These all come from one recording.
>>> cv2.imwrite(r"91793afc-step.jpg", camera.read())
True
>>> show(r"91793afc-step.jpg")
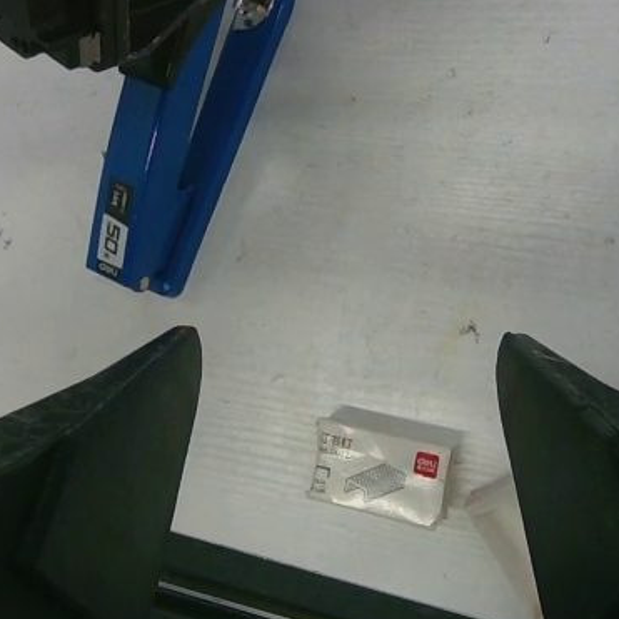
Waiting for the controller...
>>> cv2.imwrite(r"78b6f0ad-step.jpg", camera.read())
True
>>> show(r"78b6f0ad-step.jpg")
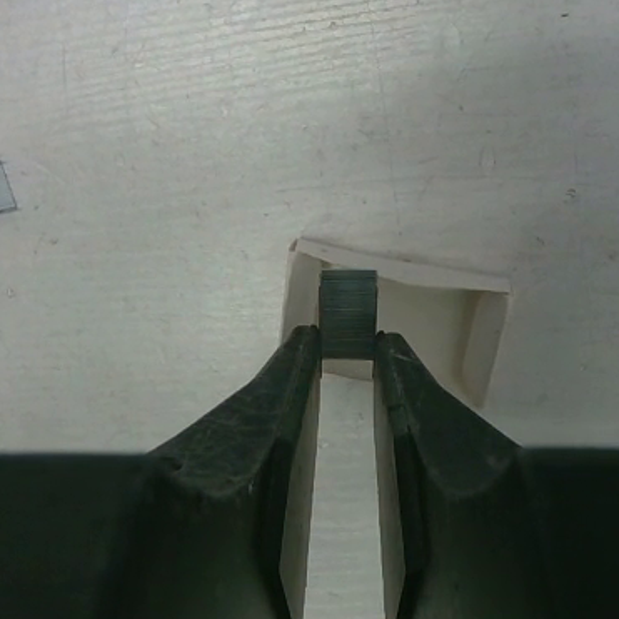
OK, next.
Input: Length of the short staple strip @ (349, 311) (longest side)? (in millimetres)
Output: about 21 mm
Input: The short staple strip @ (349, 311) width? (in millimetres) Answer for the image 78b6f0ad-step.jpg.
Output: about 13 mm
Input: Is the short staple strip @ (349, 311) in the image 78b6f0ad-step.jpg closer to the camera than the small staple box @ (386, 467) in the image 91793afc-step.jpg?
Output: yep
